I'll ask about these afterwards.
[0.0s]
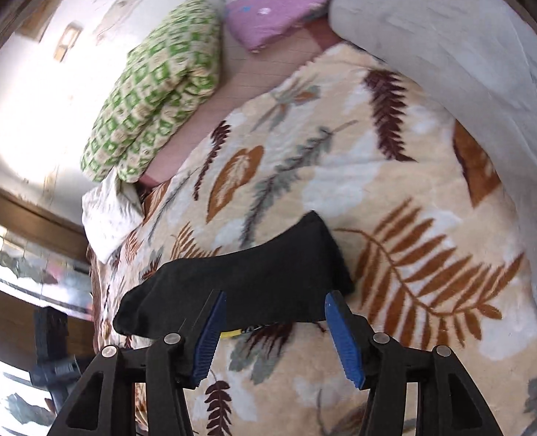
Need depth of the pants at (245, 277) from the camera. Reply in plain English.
Roughly 26.9 centimetres.

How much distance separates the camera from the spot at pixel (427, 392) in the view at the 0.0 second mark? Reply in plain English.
Roughly 4.5 centimetres.

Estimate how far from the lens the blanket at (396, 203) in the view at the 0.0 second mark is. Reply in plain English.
It's roughly 19.9 centimetres from the lens.

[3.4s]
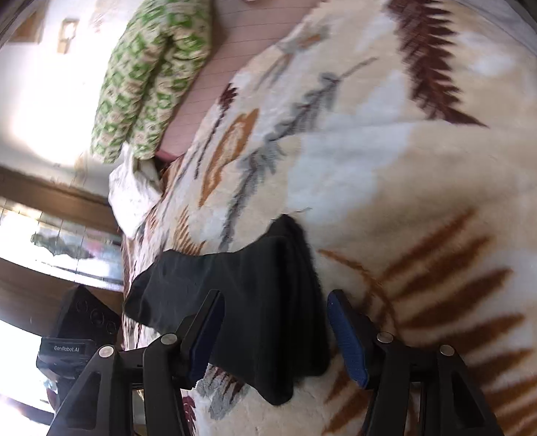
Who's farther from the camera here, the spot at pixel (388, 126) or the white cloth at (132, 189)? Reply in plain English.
The white cloth at (132, 189) is further.

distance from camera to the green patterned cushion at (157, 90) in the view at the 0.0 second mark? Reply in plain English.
The green patterned cushion at (157, 90) in the view at the 0.0 second mark sits about 36.4 centimetres away.

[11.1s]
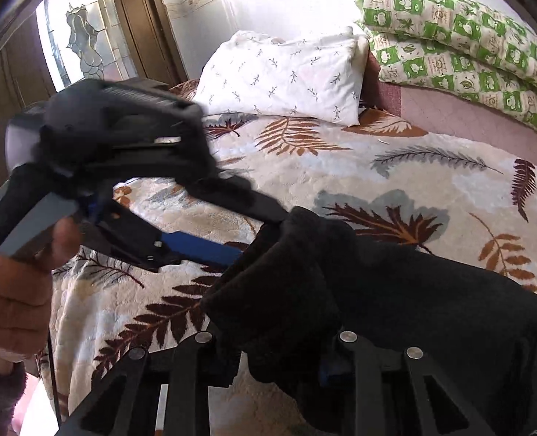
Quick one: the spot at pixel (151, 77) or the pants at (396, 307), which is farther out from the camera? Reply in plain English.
I'd go with the spot at pixel (151, 77).

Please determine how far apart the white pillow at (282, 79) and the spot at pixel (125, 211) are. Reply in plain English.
Estimated: 36.8 centimetres.

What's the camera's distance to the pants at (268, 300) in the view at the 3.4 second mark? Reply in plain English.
That's 12.5 centimetres.

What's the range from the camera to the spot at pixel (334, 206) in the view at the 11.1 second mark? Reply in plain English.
About 23.1 centimetres.

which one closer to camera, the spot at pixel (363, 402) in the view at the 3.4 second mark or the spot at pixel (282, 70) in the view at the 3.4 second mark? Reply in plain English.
The spot at pixel (363, 402) in the view at the 3.4 second mark sits closer.

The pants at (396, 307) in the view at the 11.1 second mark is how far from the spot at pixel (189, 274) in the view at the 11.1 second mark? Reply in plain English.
roughly 17.0 centimetres

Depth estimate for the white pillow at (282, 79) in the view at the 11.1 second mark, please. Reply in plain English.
I'd estimate 36.7 centimetres.

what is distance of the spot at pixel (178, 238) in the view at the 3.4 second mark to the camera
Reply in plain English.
The camera is 39.6 centimetres from the spot at pixel (178, 238) in the view at the 3.4 second mark.

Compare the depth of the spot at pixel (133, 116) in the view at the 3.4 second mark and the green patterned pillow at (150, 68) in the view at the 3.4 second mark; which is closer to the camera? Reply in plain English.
The green patterned pillow at (150, 68) in the view at the 3.4 second mark, I think.

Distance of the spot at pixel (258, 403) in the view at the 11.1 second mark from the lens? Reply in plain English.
Roughly 11.0 centimetres from the viewpoint.

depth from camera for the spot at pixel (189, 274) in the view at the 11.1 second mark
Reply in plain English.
The spot at pixel (189, 274) in the view at the 11.1 second mark sits about 19.3 centimetres away.

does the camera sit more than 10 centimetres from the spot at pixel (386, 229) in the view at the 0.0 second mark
Yes.

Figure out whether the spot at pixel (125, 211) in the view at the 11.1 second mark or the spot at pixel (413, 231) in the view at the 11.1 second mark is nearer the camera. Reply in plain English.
The spot at pixel (125, 211) in the view at the 11.1 second mark, it seems.

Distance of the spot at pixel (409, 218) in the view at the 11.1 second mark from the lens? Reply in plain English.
20.0 centimetres, roughly.

